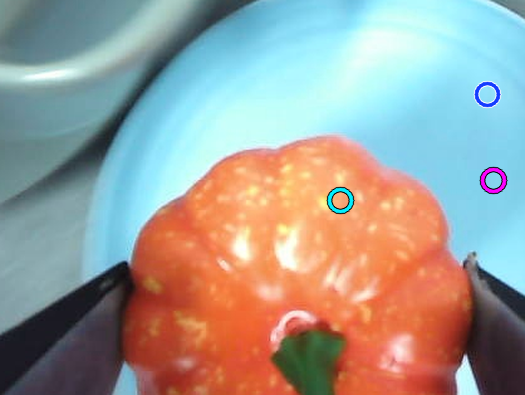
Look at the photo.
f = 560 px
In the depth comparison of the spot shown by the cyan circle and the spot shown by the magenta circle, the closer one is the spot shown by the cyan circle.
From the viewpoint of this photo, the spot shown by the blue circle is 22.6 cm away.
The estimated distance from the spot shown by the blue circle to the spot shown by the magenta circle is 3.5 cm.
